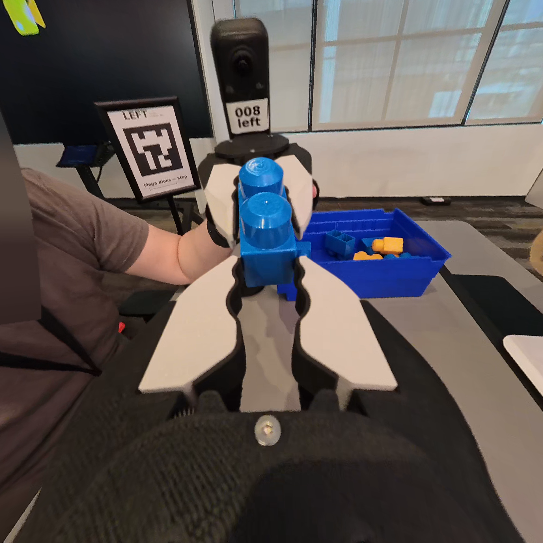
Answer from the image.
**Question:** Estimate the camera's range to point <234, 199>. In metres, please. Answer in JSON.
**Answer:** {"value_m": 0.16}

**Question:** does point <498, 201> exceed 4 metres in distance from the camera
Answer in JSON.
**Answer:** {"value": false}

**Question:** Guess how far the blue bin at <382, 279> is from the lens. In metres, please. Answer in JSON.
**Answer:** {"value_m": 0.41}

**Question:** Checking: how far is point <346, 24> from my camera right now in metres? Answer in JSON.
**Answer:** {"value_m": 2.03}

